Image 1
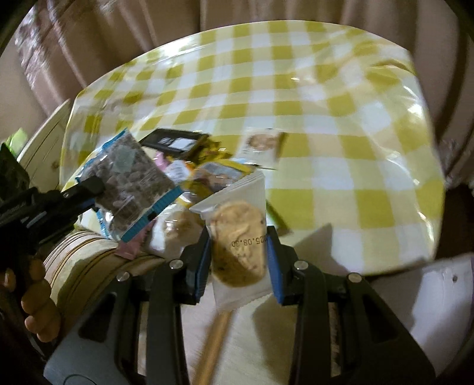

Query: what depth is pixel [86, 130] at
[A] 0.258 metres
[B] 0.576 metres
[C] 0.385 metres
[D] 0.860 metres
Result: C
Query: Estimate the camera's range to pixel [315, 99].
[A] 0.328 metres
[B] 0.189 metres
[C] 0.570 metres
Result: A
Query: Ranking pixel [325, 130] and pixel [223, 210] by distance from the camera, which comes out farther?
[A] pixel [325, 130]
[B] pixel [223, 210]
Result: A
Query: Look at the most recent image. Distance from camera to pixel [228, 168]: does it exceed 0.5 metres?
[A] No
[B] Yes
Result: A
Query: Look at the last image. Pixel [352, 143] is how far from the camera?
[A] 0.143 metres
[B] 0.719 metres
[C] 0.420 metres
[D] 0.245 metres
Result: D
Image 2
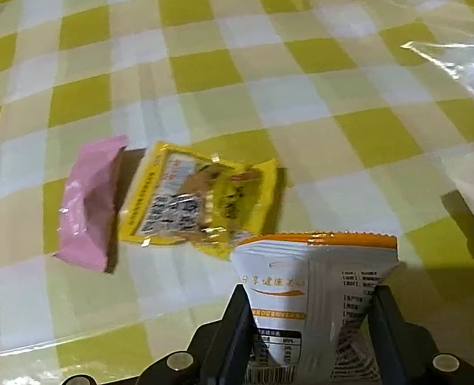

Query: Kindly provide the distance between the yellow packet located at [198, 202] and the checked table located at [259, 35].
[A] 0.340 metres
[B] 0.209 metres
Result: B
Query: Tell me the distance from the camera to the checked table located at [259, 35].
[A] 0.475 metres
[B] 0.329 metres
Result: B
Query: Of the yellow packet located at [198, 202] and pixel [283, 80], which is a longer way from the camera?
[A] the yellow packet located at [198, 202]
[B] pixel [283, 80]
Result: B
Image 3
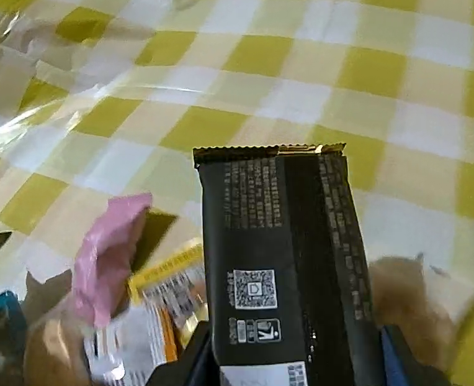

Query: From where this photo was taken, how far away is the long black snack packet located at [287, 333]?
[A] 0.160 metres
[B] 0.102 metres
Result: B
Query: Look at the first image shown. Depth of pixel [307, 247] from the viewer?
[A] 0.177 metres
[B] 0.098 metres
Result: A
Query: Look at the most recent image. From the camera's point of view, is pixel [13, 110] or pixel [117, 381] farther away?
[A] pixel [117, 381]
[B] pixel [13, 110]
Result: B
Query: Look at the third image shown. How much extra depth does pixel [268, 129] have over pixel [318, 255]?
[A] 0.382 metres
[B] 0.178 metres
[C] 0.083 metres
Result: B
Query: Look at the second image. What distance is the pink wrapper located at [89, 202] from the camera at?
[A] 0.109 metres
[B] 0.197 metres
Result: B
